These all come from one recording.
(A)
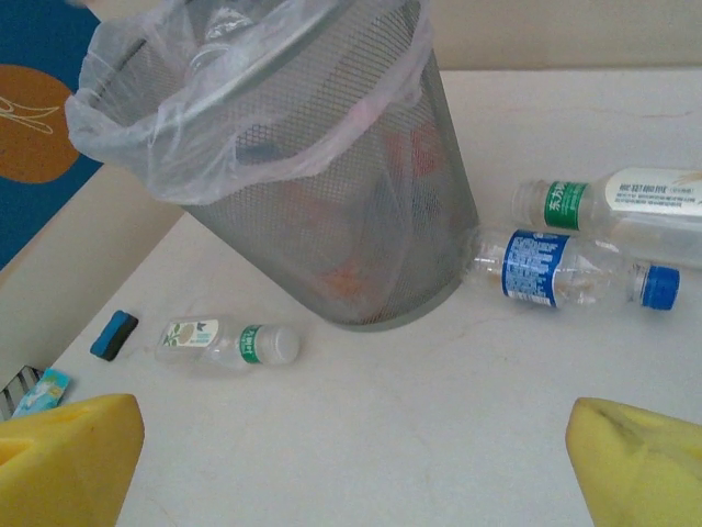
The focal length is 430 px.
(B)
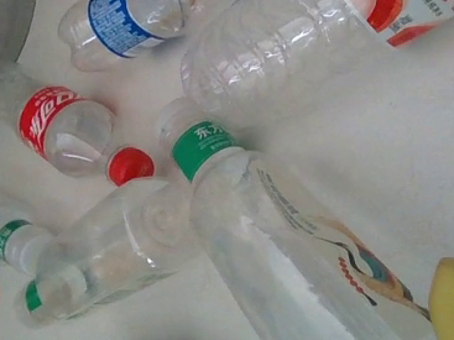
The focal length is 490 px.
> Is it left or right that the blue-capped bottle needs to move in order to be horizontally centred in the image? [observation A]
Left
